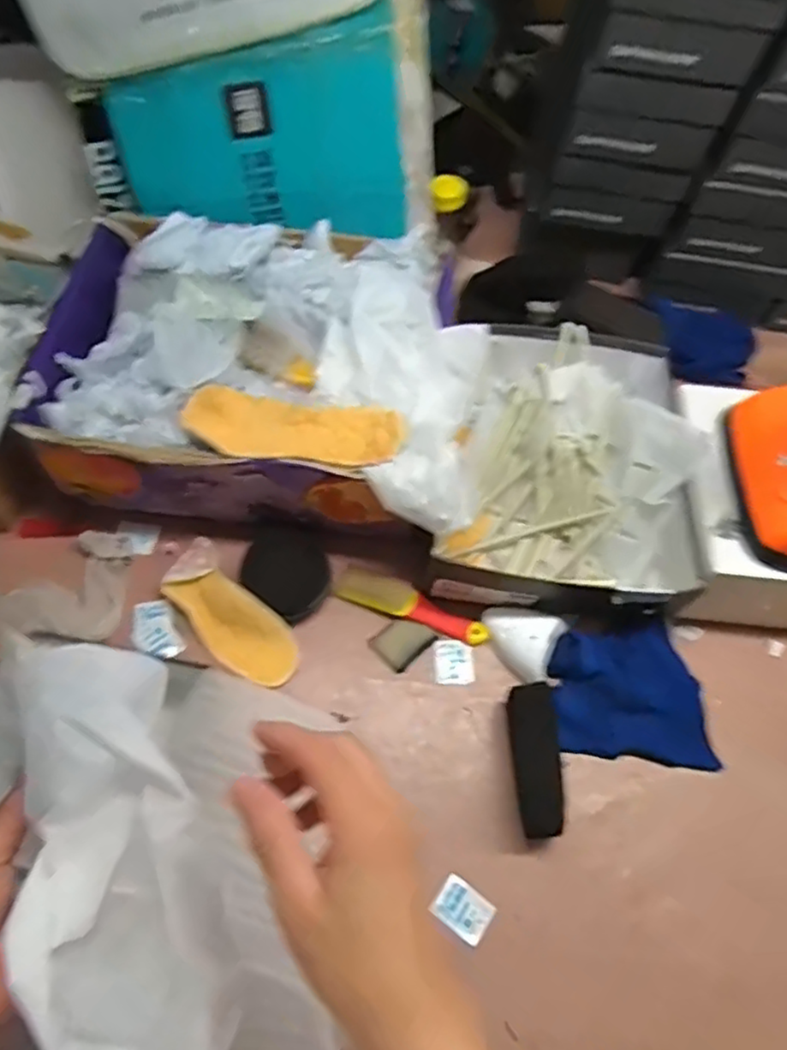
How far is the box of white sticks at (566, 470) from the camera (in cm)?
73.4
